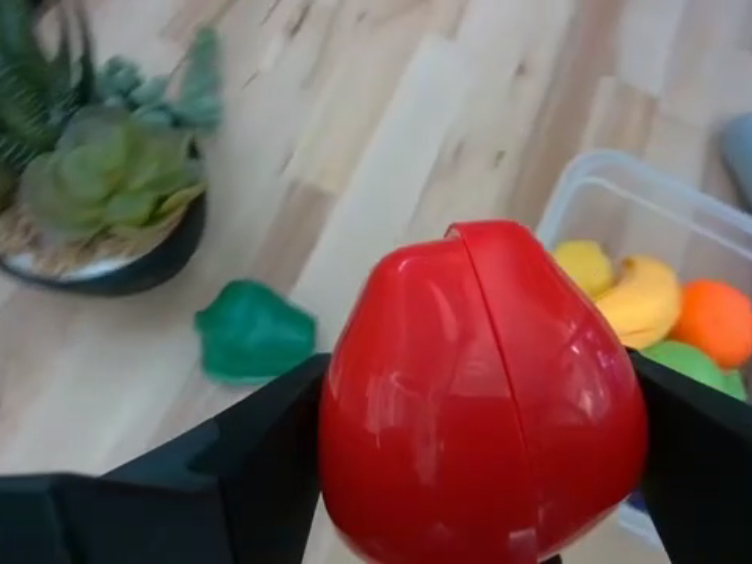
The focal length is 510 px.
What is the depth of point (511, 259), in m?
0.083
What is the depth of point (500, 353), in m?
0.074
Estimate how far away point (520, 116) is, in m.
0.348
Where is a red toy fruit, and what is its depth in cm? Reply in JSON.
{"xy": [483, 390], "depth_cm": 7.3}
